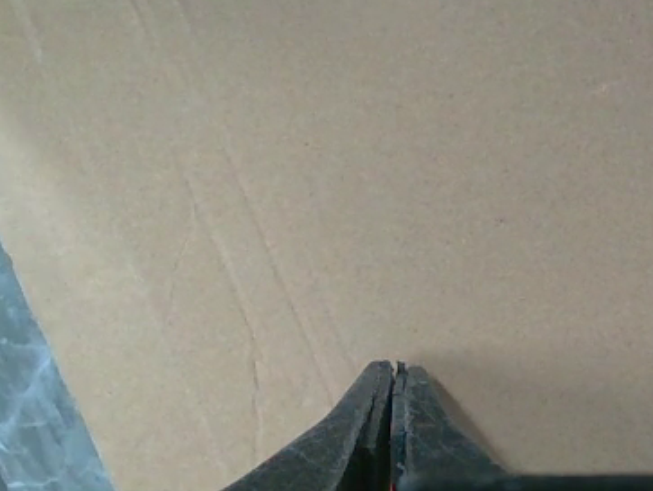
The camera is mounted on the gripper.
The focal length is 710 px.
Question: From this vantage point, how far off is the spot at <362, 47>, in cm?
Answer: 17.1 cm.

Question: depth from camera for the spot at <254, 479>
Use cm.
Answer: 8.6 cm.

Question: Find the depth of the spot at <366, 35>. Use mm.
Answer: 171 mm.

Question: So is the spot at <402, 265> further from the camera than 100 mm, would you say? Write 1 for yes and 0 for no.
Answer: 1

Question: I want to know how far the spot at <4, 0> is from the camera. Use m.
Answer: 0.222 m.

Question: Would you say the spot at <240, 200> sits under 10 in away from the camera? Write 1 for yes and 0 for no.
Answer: 1

